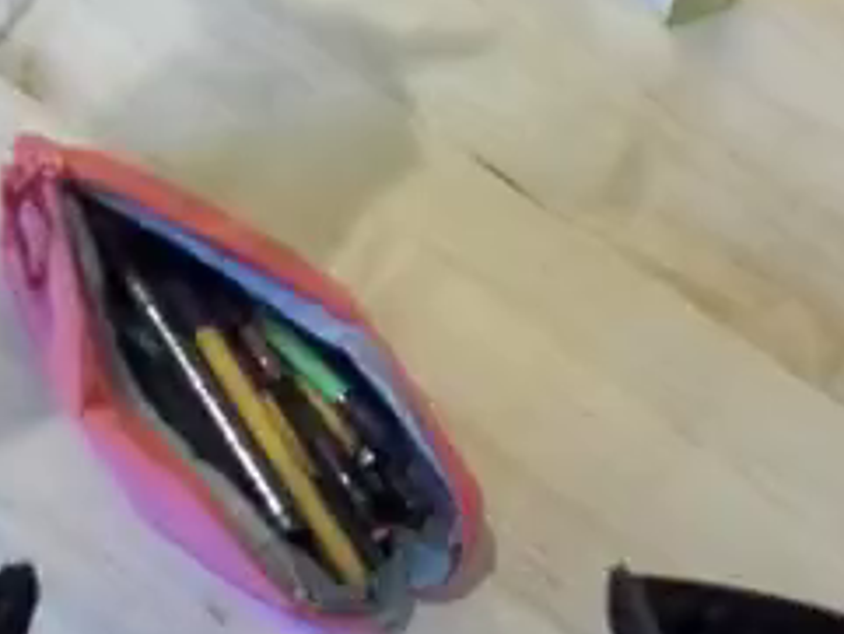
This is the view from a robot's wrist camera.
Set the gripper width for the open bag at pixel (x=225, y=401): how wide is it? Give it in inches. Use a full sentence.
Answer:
To grasp the open bag at pixel (x=225, y=401), the gripper must open about 3.8in.
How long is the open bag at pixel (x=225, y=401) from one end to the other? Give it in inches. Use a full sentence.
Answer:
The length of the open bag at pixel (x=225, y=401) is about 8.4in.
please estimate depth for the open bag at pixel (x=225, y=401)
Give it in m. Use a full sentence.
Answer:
The open bag at pixel (x=225, y=401) lies at roughly 0.461m from the camera.
